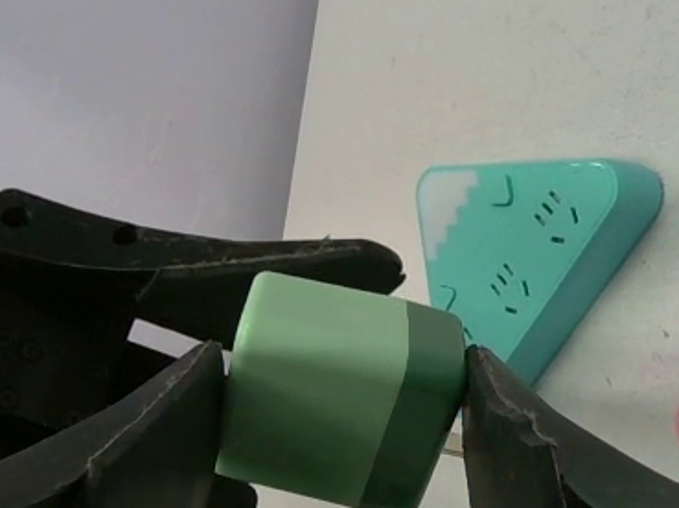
Query: Suppose the green plug at pixel <335, 389> gets towed away from the teal triangular power strip at pixel <530, 247>. Which side of the green plug at pixel <335, 389> is at the back, left or right?
Result: Right.
Query: If the teal triangular power strip at pixel <530, 247> were slid straight toward the green plug at pixel <335, 389>, would it move right or left across the image?
Result: Left.
Query: In a y-up frame laid over the photo, is the y component of the offset vector from the green plug at pixel <335, 389> toward the teal triangular power strip at pixel <530, 247> negative or positive?
Result: Positive.
Query: Sorting items by how far they are from the camera, farthest first, does the green plug at pixel <335, 389> come after the teal triangular power strip at pixel <530, 247>?
Result: Yes.
